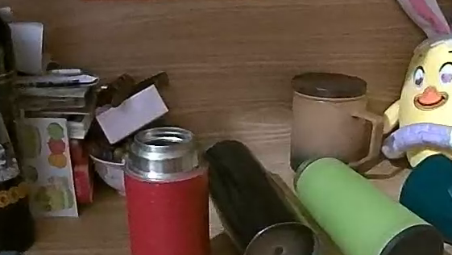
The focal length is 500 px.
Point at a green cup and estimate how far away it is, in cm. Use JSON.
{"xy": [367, 228], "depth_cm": 36.9}
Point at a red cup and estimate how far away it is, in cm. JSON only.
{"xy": [167, 222], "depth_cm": 33.3}
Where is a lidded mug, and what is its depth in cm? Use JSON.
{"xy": [330, 123], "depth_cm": 55.0}
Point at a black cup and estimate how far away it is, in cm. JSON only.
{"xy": [263, 211], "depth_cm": 38.6}
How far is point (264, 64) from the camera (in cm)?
61.3
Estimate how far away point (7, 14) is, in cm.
39.4
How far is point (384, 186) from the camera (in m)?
0.557
